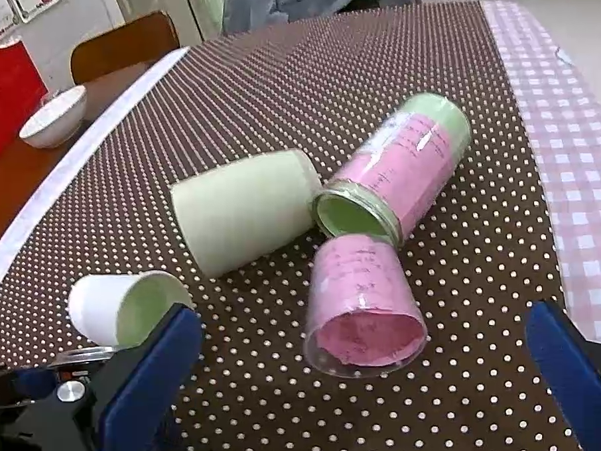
Prompt: Putting the white paper cup at (111, 308) and the pink cup at (365, 278) in a lunchbox without changing their sideways order in the image, on which side does the pink cup at (365, 278) end up: left or right?
Response: Right

Prompt: Which way do you tap the pink cup at (365, 278), left or right in this view, to open the gap between it and the white paper cup at (111, 308)?
Response: Right

